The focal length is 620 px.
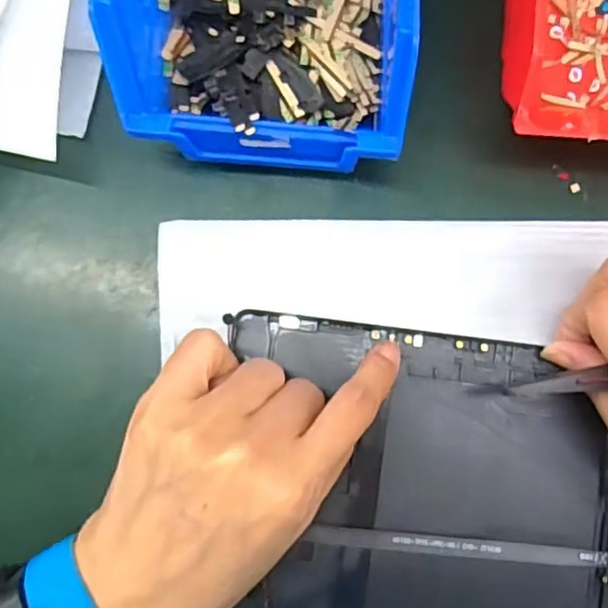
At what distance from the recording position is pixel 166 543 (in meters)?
0.20

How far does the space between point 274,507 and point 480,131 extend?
0.618 feet

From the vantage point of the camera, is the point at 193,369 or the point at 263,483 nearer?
the point at 263,483

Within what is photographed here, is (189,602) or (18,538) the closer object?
(189,602)

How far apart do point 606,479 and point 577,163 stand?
0.472 ft

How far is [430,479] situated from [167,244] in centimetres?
15.3

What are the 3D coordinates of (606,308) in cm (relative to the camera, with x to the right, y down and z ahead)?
(11.5, 0.2, 22.3)

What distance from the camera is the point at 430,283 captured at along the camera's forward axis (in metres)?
0.27

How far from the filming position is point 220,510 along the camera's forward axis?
0.20 metres

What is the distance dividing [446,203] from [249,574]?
17.8 cm

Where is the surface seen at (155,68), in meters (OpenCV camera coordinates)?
(-0.055, -0.088, 0.260)

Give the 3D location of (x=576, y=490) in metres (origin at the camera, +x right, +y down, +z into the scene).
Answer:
(0.123, 0.084, 0.258)

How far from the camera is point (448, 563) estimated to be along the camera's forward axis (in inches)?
10.00

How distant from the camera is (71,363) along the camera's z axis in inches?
10.92

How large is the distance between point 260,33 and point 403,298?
0.12 meters

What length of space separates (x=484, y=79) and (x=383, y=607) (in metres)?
0.24

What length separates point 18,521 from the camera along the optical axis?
0.889 ft

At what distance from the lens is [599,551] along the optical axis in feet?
0.82

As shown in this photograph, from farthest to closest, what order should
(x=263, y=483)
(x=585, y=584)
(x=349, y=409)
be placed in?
(x=585, y=584) → (x=349, y=409) → (x=263, y=483)

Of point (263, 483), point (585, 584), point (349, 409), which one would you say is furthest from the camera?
point (585, 584)

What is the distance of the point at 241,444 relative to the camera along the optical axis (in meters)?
0.20

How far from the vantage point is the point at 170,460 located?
0.673 ft
